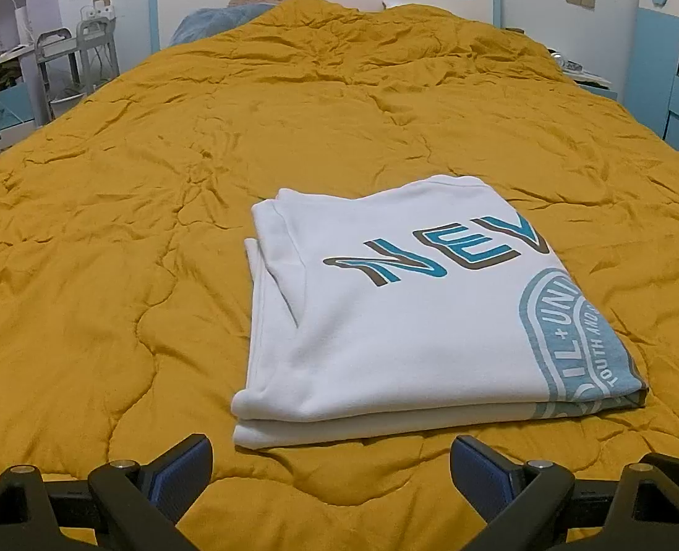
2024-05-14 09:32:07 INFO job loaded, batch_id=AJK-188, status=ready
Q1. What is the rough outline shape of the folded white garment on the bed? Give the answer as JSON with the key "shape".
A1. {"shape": "roughly rectangular"}

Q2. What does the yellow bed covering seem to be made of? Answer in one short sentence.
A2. It seems to be made of soft, quilted fabric.

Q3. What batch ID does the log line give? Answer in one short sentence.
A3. The batch ID is AJK-188.

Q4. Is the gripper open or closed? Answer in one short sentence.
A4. The gripper is open.

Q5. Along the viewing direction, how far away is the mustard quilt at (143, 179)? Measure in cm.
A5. Around 57.4 centimetres.

